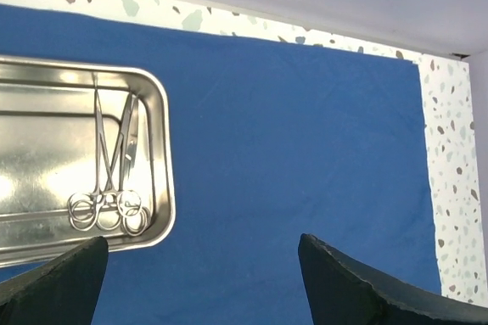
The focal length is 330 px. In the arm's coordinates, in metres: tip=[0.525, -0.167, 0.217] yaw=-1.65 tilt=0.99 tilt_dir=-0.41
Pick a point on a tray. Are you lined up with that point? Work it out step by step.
Tray: at (21, 136)
Spot straight below the gripper: (121, 223)
Gap right in the image ~ -0.088 m
Gap up in the image ~ 0.077 m
Image right, in the arm's axes = (cos(yaw), sin(yaw)) = (cos(-1.65), sin(-1.65)) = (-0.079, -0.997)
Image up, in the arm's axes = (-sin(yaw), cos(yaw)) = (0.997, -0.079)
Move = gap right * image right + gap up * image up = -0.088 * (-0.079, -0.997) + 0.077 * (0.997, -0.079) = (0.084, 0.082) m
Target = tip + move = (0.525, -0.167) + (0.084, 0.082) = (0.609, -0.085) m
Length of the move = sqrt(0.084**2 + 0.082**2) = 0.117 m
Lined up (within 0.02 m)? 0.117 >= 0.02, so no
